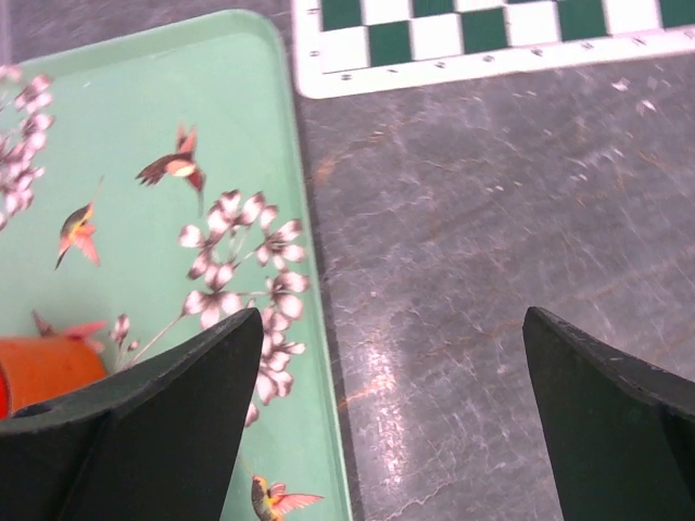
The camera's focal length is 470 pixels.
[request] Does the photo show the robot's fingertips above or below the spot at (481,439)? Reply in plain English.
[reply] The robot's fingertips appear above the spot at (481,439) in the photo.
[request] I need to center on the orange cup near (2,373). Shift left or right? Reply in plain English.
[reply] left
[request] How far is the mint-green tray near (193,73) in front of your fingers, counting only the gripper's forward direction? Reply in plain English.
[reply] Still 28.6 centimeters.
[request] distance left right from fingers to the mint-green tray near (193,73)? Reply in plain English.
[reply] About 16.6 centimeters left, I think.
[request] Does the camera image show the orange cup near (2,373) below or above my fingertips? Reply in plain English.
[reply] In the camera image, the orange cup near (2,373) is below the fingertips.
